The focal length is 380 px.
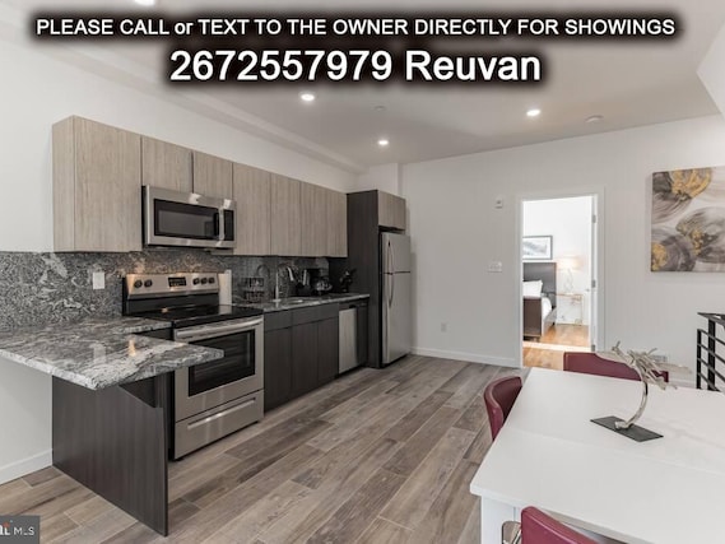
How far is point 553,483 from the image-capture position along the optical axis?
1028mm

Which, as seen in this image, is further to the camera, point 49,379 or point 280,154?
point 280,154

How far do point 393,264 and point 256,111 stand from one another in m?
2.28

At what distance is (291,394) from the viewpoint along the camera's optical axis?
3.44 m

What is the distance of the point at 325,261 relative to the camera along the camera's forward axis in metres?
4.94

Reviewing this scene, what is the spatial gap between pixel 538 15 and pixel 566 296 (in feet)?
21.7

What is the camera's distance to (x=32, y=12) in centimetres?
220

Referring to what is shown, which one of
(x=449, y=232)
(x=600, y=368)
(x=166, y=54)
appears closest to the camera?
(x=600, y=368)

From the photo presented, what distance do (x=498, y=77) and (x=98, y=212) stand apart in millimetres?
2995

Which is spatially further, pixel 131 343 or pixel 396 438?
pixel 396 438

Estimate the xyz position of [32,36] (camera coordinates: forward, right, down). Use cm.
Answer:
(230, -201, -143)

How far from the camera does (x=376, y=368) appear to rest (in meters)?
4.63

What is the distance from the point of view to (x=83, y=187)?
231 centimetres

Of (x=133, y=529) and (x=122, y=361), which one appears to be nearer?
(x=122, y=361)

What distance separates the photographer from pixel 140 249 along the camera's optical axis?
8.65ft

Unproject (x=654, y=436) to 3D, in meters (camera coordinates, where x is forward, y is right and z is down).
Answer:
(1.31, 0.99, 0.56)

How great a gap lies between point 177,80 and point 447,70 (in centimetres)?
206

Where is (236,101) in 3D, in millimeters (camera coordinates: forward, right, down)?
(3328, -1106, -1496)

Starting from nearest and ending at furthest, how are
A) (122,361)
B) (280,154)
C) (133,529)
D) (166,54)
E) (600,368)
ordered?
(122,361) < (133,529) < (600,368) < (166,54) < (280,154)

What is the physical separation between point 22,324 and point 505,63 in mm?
3669

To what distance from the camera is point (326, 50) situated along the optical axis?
104 inches

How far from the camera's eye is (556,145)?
14.7 feet

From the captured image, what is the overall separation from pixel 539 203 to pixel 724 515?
779 cm
